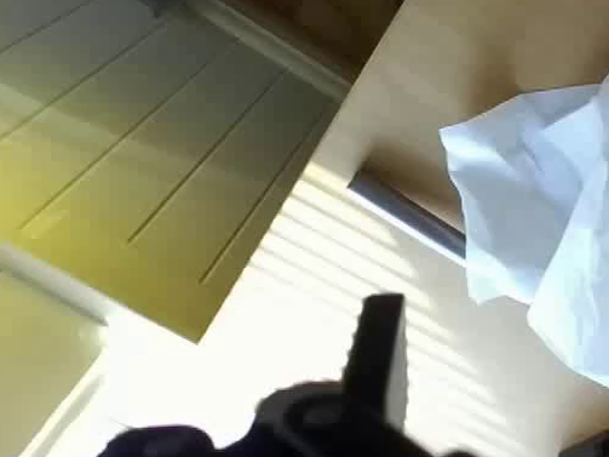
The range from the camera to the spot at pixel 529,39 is 55.6 cm.
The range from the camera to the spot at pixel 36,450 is 73.2 cm.
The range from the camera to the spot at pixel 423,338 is 70.2 cm.
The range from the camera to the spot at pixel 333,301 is 70.7 cm.
